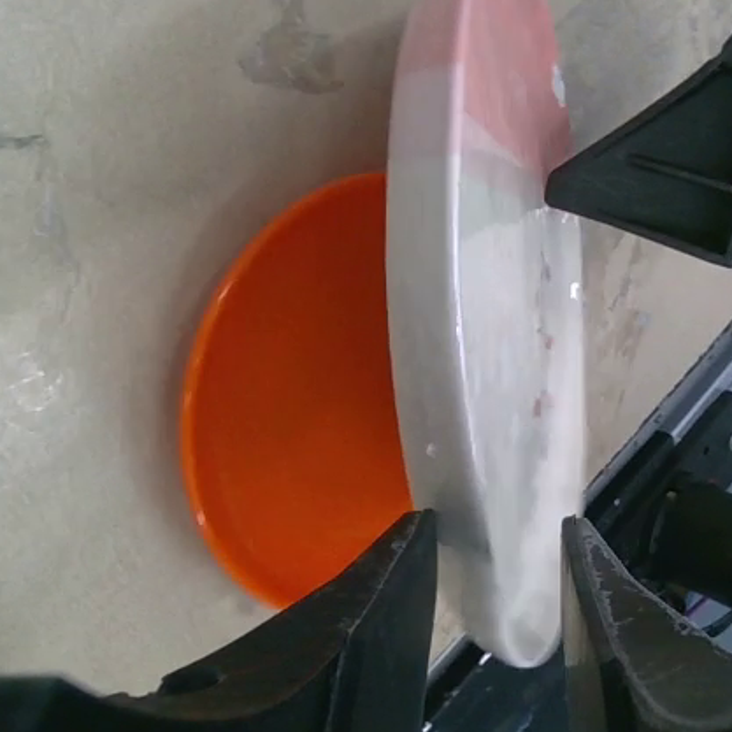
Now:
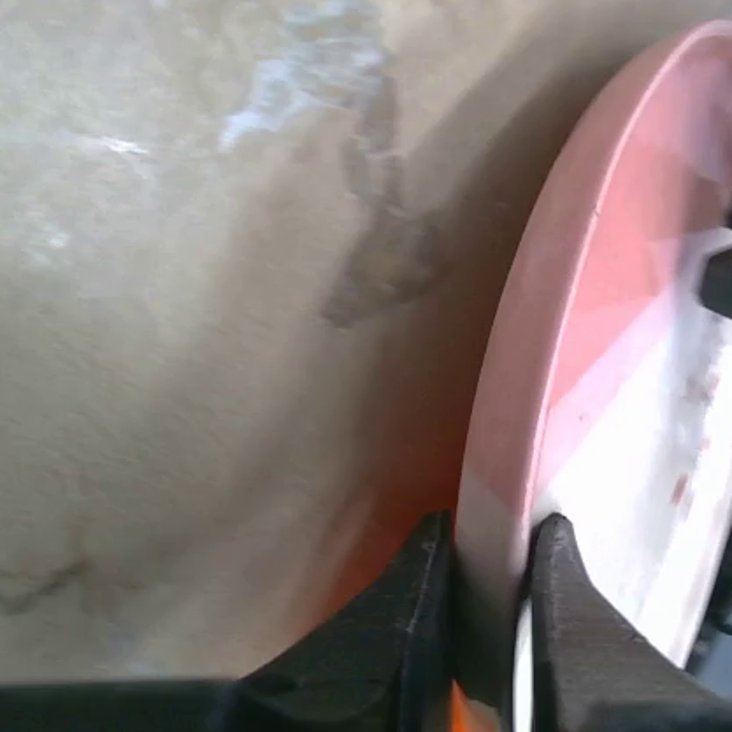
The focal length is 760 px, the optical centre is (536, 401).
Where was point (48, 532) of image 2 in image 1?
[27, 99]
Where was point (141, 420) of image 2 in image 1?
[103, 59]
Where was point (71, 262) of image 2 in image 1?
out of view
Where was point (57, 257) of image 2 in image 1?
out of view
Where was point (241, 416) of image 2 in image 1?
[170, 102]
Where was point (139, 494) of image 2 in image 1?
[91, 112]
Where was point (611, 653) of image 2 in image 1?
on the gripper
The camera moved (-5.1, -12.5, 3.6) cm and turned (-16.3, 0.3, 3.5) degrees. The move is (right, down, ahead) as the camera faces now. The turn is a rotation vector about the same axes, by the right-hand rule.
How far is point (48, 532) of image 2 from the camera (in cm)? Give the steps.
In image 1: (27, 99)
Lens distortion: too large to triangulate
Depth ≈ 10.8 cm
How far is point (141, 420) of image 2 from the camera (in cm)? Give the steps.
In image 1: (103, 59)
Lens distortion: small
Without the rotation = (103, 59) rotated by (16.3, -0.3, -3.5) degrees = (-18, -215)
Parallax in y = -215 − 420 = -635 px
Pixels from centre = -215 − 401 = -616 px
Depth = (focal length × move down − pixels from centre × move ahead) ÷ parallax = (760 × (-12.5) − (-616) × 3.6) ÷ (-635) = (-9500 − (-2217.6)) ÷ (-635) = -7282.4 ÷ (-635) = 11.5 cm
